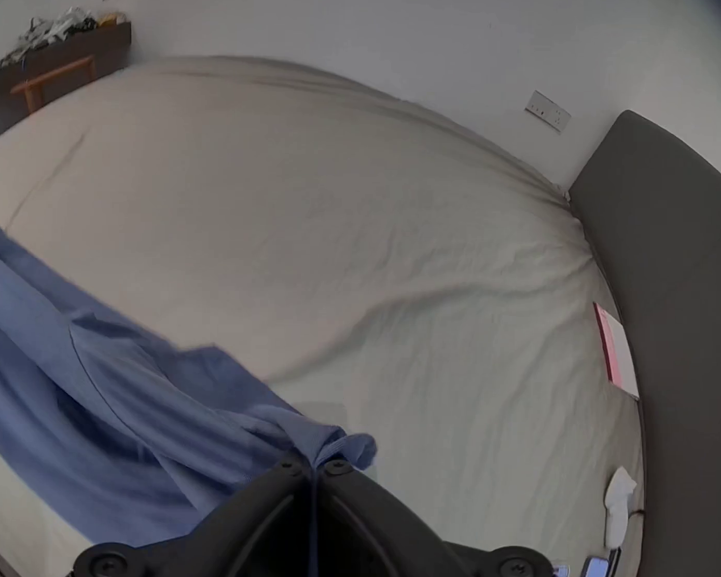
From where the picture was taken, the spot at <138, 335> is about 225 mm away.
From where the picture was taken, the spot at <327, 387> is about 270 mm away.
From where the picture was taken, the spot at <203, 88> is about 681 mm away.
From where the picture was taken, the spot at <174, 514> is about 152 mm away.
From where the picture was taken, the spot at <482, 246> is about 513 mm away.
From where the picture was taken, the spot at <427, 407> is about 291 mm away.
